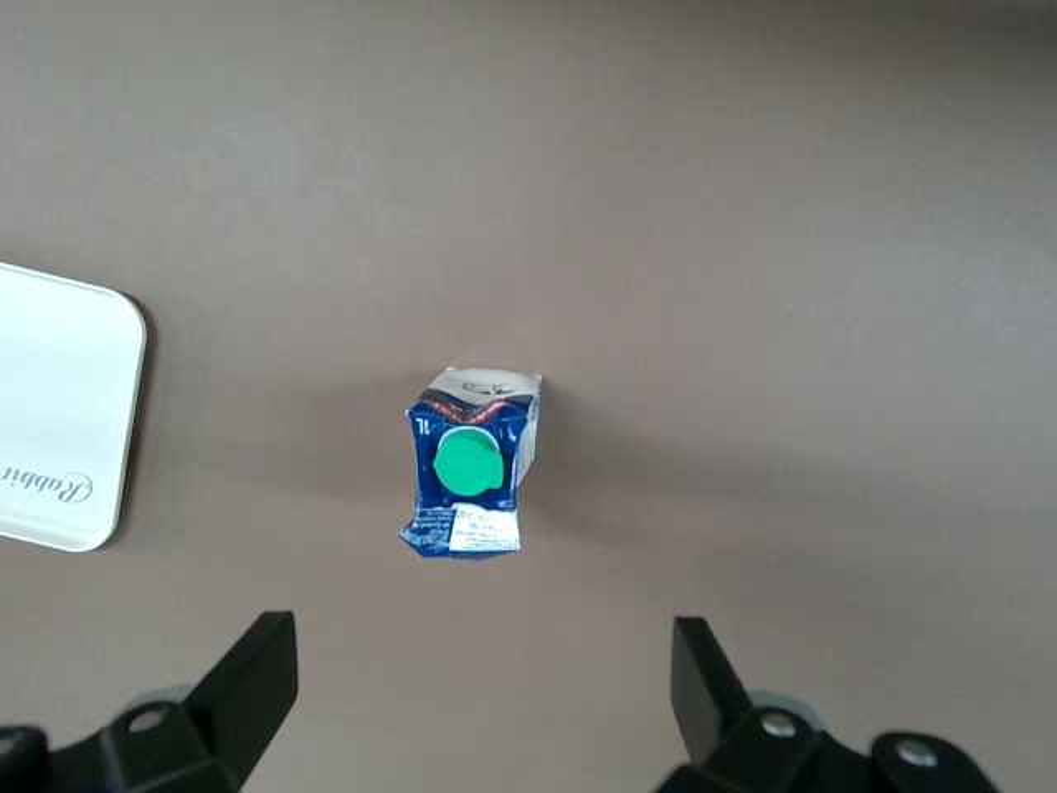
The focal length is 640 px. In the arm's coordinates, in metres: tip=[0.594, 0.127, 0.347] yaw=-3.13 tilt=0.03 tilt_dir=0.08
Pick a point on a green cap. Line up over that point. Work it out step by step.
Green cap: at (468, 463)
Going straight down, the gripper lands at: (516, 487)
Gap right in the image ≈ -0.023 m
Gap up in the image ≈ 0.012 m
Image right, in the arm's axes = (cos(yaw), sin(yaw)) = (cos(-3.13), sin(-3.13)) = (-1.000, -0.012)
Image up, in the arm's axes = (-sin(yaw), cos(yaw)) = (0.012, -1.000)
Move = gap right · image right + gap up · image up = -0.023 · (-1.000, -0.012) + 0.012 · (0.012, -1.000) = (0.023, -0.012) m
New position = tip + move = (0.594, 0.127) + (0.023, -0.012) = (0.617, 0.115) m
Length of the move = √(0.023² + (-0.012)²) = 0.026 m
Lined up before the move (within 0.02 m)? 0.026 ≥ 0.02, so no
